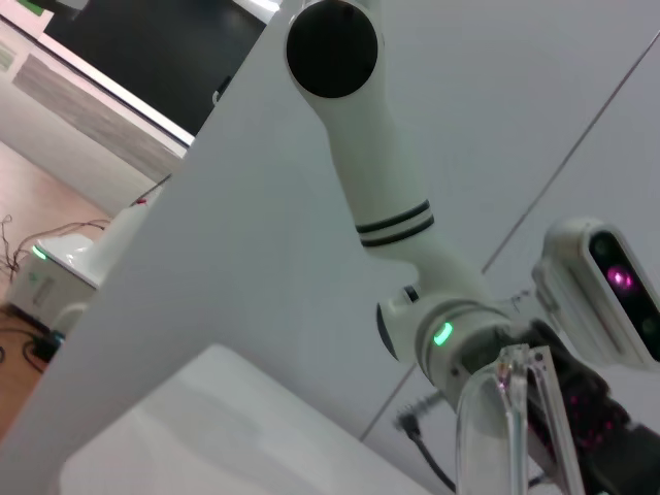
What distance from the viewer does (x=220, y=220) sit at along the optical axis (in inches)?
30.78

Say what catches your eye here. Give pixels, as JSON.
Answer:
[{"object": "clear glasses", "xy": [512, 413]}]

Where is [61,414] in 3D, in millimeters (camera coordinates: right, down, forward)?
(-363, 216, 831)

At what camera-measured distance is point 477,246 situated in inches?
29.98

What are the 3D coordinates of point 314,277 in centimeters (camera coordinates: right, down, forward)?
(-2.9, 3.5, 78.1)

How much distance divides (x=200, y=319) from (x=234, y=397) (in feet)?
0.543

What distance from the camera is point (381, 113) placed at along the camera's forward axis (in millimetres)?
442

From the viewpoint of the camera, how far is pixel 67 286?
2099 millimetres

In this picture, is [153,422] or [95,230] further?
[95,230]

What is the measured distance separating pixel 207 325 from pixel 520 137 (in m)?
0.449

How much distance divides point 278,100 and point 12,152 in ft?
11.157

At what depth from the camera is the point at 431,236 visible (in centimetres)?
49.6

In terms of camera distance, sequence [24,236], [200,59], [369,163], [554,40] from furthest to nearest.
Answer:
1. [200,59]
2. [24,236]
3. [554,40]
4. [369,163]

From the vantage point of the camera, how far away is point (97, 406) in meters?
0.824

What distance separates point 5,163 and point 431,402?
132.06 inches

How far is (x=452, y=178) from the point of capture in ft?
2.475

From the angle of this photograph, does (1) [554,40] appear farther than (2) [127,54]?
No

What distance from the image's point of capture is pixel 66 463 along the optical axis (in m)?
0.407
